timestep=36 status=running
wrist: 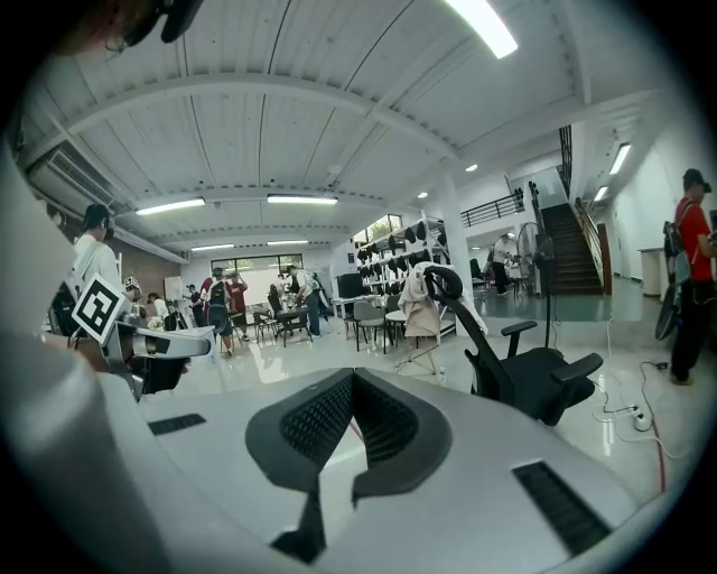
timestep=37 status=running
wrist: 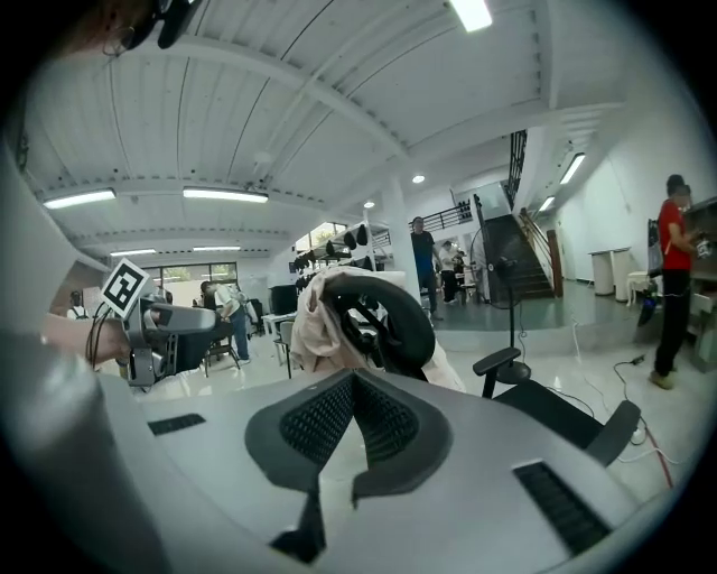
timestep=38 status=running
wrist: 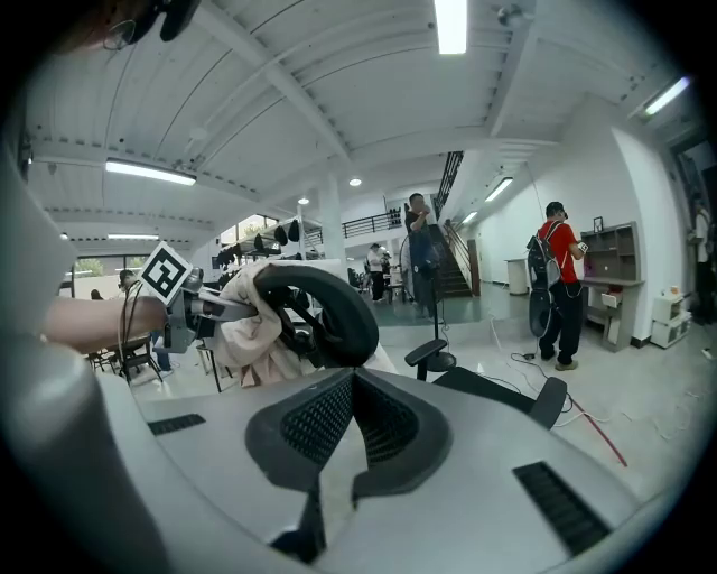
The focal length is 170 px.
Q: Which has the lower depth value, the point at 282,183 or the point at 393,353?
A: The point at 393,353
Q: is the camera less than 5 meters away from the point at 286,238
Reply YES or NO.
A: YES
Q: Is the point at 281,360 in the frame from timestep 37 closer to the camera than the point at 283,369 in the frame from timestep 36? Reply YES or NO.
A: NO
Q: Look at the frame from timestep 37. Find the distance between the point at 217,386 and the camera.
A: 1.68 meters
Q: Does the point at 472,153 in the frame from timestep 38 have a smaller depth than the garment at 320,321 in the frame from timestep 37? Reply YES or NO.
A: NO
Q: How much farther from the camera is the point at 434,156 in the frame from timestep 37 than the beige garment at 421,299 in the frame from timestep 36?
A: 1.10 meters
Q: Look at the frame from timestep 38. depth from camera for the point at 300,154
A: 2.01 meters
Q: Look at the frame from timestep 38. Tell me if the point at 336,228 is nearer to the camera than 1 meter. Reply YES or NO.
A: NO
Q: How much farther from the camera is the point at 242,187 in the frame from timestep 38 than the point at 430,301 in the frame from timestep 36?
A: 1.68 meters
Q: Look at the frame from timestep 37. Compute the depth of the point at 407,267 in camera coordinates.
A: 2.27 meters
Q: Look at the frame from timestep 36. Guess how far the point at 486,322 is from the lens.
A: 2.24 meters
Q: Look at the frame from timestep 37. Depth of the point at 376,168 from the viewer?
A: 2.40 meters
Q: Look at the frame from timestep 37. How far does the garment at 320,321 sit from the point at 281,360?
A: 2.74 meters
